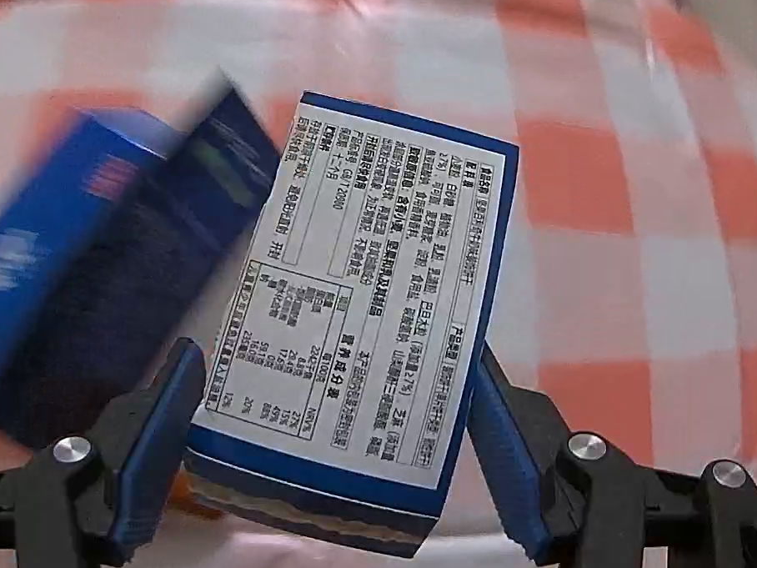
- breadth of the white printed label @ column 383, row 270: 0.05 m.
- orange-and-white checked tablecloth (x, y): column 591, row 70
